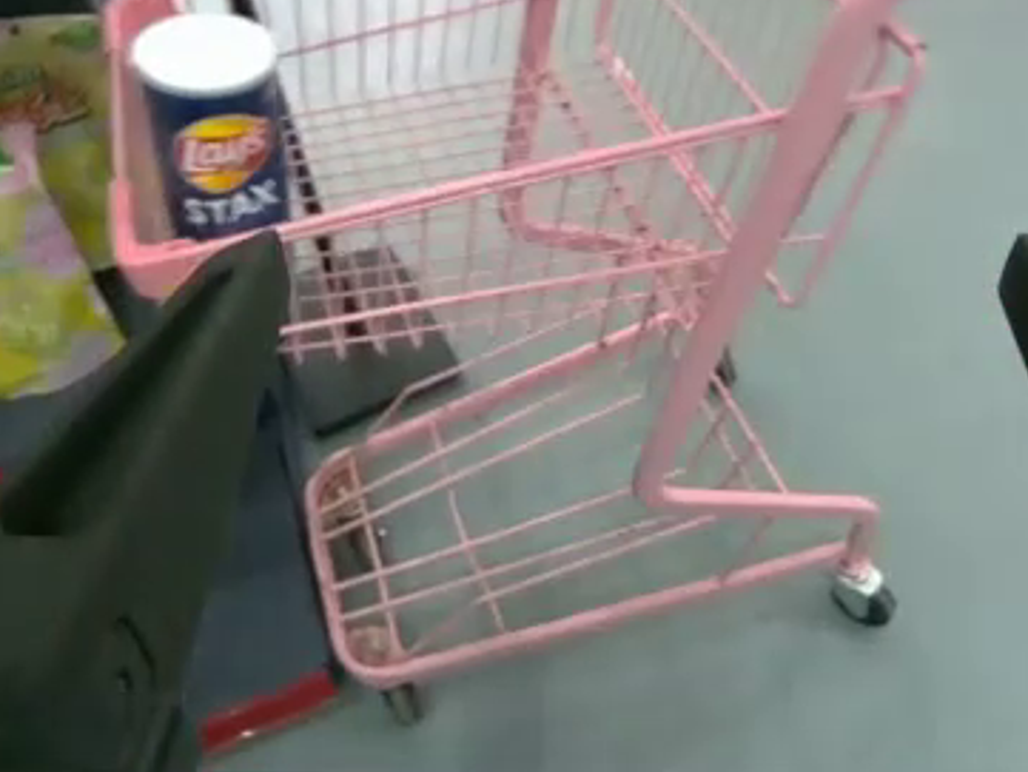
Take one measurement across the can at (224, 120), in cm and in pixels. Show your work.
Real span ≈ 6.7 cm
Opposite edges: (156, 137), (286, 105)
Span in the image = √((286 - 156)² + (137 - 105)²) = 134 px
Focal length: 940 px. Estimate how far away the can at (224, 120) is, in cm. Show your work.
Distance from the camera = focal length · real span / span in the image = 940 · 6.7 / 134 = 47.0 cm
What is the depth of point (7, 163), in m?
0.625
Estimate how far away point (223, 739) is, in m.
0.972
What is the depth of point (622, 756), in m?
1.037
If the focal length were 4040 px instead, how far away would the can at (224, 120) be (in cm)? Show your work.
Distance from the camera = focal length · real span / span in the image = 4040 · 6.7 / 134 = 202.0 cm
